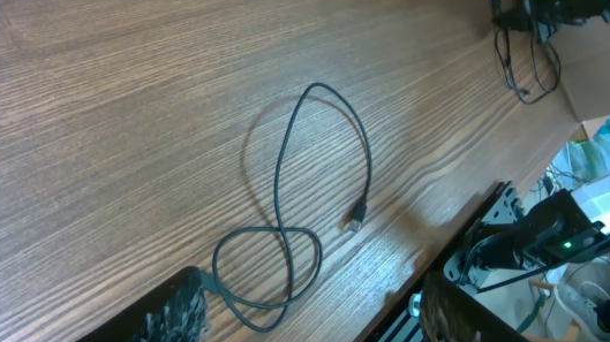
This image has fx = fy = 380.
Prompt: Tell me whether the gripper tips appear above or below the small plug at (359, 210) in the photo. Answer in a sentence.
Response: In the photo, the gripper tips are below the small plug at (359, 210).

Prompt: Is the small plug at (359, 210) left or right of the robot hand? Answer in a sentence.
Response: The lateral correction needed for the small plug at (359, 210) is to the right.

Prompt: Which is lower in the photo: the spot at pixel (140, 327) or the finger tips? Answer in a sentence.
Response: In the photo, the spot at pixel (140, 327) appears lower than the finger tips.

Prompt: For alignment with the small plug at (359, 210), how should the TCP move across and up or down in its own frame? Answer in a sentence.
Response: Move the gripper 50 millimetres to the right and 189 millimetres down.

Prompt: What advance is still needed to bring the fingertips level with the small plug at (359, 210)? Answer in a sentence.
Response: The remaining forward travel before the fingers are even with the small plug at (359, 210) is 311 millimetres.

